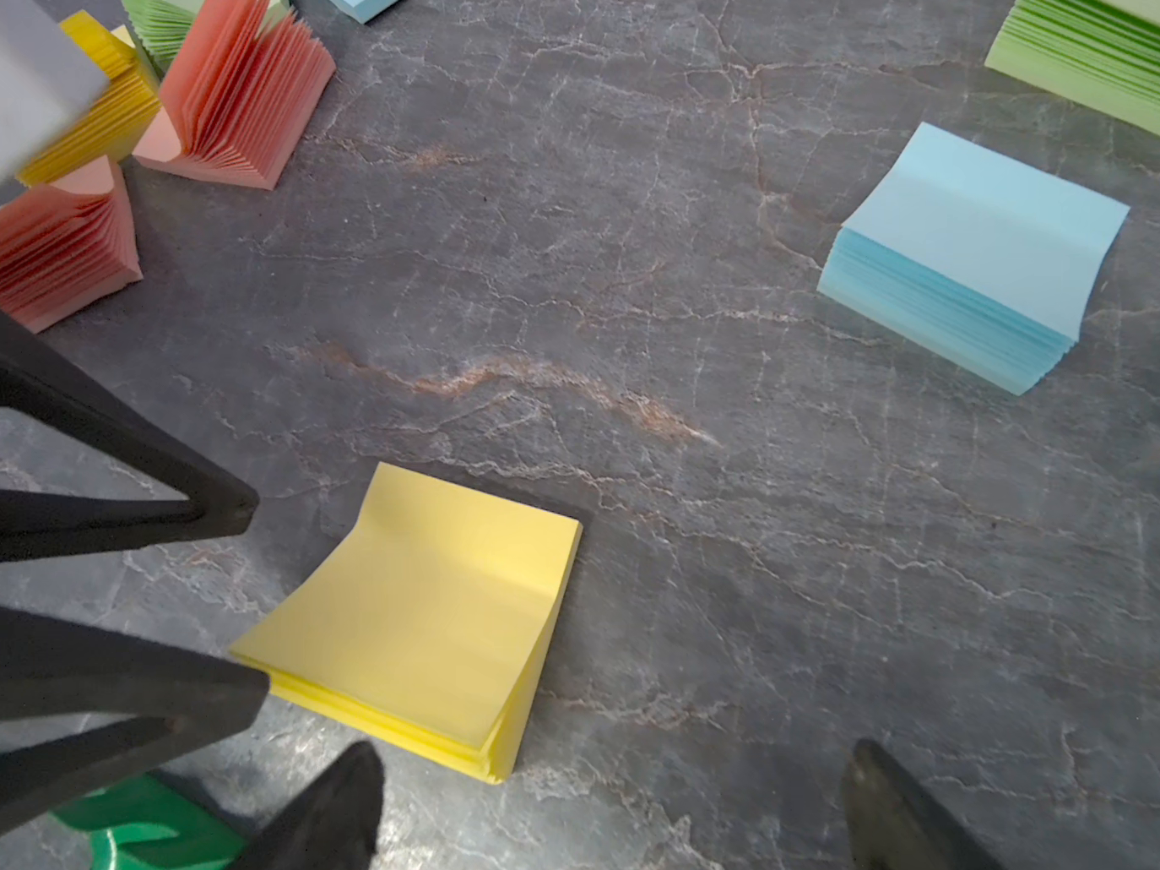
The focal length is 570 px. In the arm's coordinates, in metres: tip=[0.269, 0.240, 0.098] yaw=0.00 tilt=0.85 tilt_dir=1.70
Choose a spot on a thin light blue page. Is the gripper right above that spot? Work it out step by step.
Thin light blue page: at (999, 225)
Spot straight below the gripper: (646, 744)
Offset right in the picture ~ 0.128 m
Offset up in the picture ~ 0.159 m
Picture right, in the arm's axes = (cos(yaw), sin(yaw)) = (cos(0.00), sin(0.00)) = (1.000, 0.000)
Picture up, in the arm's axes = (-sin(yaw), cos(yaw)) = (0.000, 1.000)
Move = offset right * picture right + offset up * picture up = 0.128 * (1.000, 0.000) + 0.159 * (0.000, 1.000) = (0.128, 0.159) m
Target = tip + move = (0.269, 0.240) + (0.128, 0.159) = (0.397, 0.399) m
Length of the move = sqrt(0.128**2 + 0.159**2) = 0.204 m
Lined up (within 0.02 m)? 0.204 >= 0.02, so no
